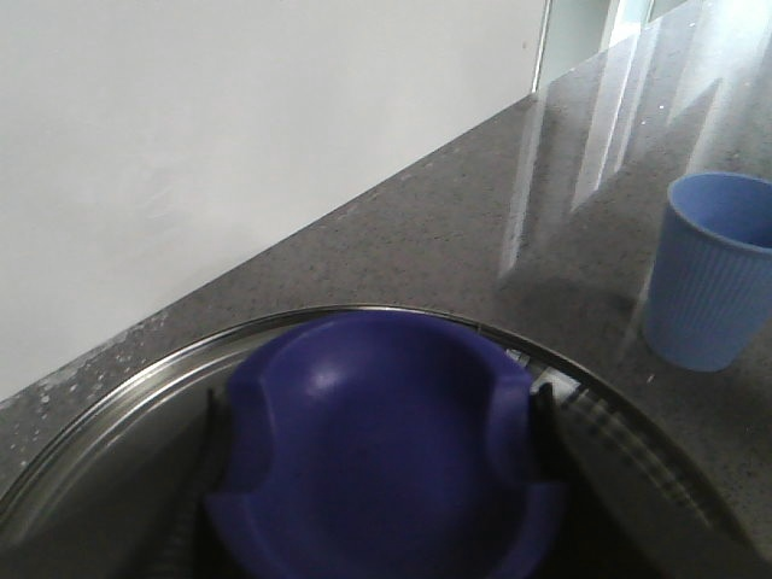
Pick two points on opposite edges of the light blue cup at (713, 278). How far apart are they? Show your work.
Physical span ≈ 12.1 cm
Opposite edges: (698, 369), (732, 174)
Span in pixels = √((732 − 698)² + (369 − 174)²) = 198 px
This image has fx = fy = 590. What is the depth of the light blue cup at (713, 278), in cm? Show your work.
Distance from the camera = focal length × physical span ÷ span in pixels = 590 × 12.1 ÷ 198 = 36.1 cm
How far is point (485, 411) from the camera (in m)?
0.11
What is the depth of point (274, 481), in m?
0.10
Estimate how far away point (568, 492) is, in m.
0.09
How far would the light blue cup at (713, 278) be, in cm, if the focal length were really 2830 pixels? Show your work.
Distance from the camera = focal length × physical span ÷ span in pixels = 2830 × 12.1 ÷ 198 = 172.9 cm
